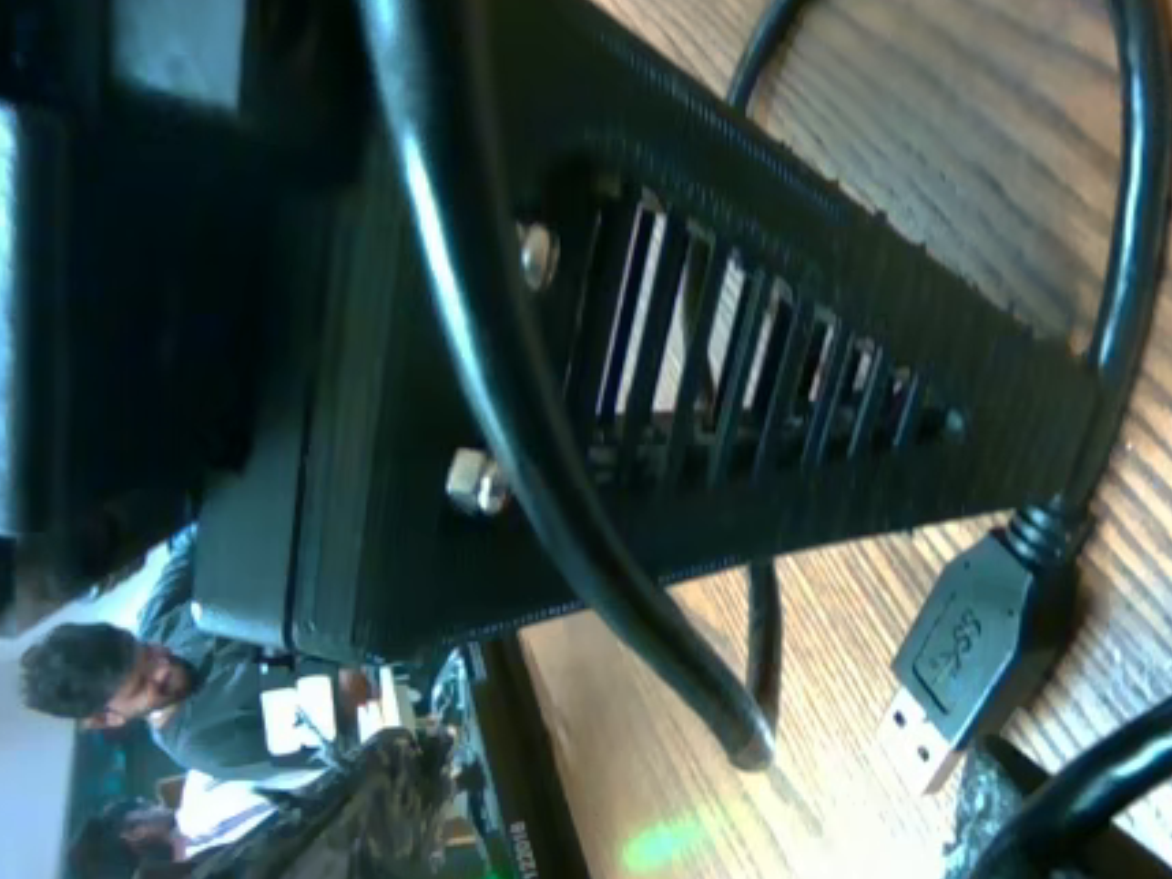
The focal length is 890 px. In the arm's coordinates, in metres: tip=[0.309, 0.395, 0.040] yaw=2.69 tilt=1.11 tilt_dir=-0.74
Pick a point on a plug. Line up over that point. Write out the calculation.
Plug: at (993, 631)
Spot straight below the gripper: (977, 703)
Offset right in the picture ≈ 0.001 m
Offset up in the picture ≈ 0.010 m
Picture right, in the arm's axes = (cos(yaw), sin(yaw)) = (cos(2.69), sin(2.69)) = (-0.900, 0.436)
Picture up, in the arm's axes = (-sin(yaw), cos(yaw)) = (-0.436, -0.900)
Move = offset right × picture right + offset up × picture up = 0.001 × (-0.900, 0.436) + 0.010 × (-0.436, -0.900) = (-0.005, -0.009) m
New position = tip + move = (0.309, 0.395) + (-0.005, -0.009) = (0.304, 0.386) m
Length of the move = √((-0.005)² + (-0.009)²) = 0.010 m
Already lined up (within 0.02 m)? 0.010 < 0.02, so yes
